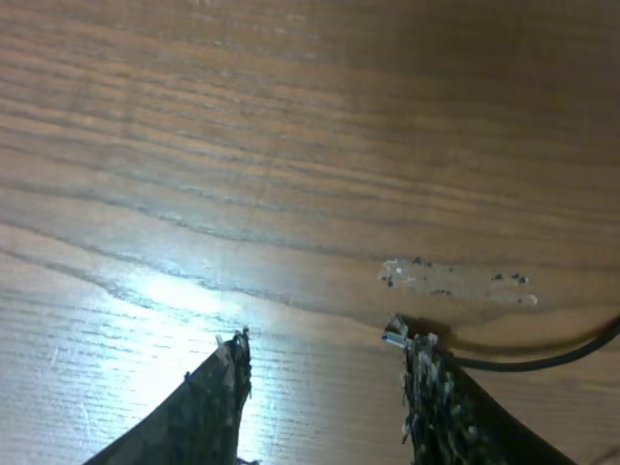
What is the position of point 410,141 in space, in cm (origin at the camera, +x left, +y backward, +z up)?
(-4.6, -19.2, 4.2)

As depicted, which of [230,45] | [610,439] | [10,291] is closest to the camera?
[230,45]

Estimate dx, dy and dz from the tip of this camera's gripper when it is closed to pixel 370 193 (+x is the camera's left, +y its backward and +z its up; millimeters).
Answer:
(-27, -102, 53)

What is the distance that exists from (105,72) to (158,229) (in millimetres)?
73

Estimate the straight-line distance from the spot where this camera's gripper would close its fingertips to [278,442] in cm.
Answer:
15.2

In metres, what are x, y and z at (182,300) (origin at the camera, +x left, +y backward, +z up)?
(0.062, -0.207, -0.033)

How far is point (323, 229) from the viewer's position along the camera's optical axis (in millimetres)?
200

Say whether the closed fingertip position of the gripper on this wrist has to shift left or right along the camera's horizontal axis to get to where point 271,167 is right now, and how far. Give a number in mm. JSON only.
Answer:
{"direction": "left", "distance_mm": 19}

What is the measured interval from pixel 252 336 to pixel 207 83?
122 millimetres

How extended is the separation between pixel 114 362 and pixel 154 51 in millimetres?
151

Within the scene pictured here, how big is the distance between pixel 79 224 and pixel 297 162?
10.7cm

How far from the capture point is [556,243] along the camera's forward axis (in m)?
0.203

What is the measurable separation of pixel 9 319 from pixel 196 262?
3.85 inches

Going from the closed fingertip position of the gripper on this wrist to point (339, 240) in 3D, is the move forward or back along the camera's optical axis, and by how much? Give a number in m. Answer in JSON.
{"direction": "forward", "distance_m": 0.107}

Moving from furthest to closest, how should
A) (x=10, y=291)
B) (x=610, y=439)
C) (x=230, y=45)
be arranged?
(x=610, y=439) → (x=10, y=291) → (x=230, y=45)

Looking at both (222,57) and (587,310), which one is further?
(587,310)

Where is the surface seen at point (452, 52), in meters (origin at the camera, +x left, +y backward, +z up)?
(-0.064, -0.185, 0.080)

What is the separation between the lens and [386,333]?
0.211 m

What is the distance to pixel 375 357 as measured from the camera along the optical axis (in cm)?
21.4

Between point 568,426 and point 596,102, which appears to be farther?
point 568,426

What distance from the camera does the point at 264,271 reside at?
204mm

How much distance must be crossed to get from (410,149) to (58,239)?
0.171 metres

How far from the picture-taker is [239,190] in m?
0.196

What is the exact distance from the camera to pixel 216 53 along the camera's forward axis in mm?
184

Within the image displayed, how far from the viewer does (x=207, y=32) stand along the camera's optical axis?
0.597 feet

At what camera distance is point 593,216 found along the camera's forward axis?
20.1cm

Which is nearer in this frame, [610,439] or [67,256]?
[67,256]
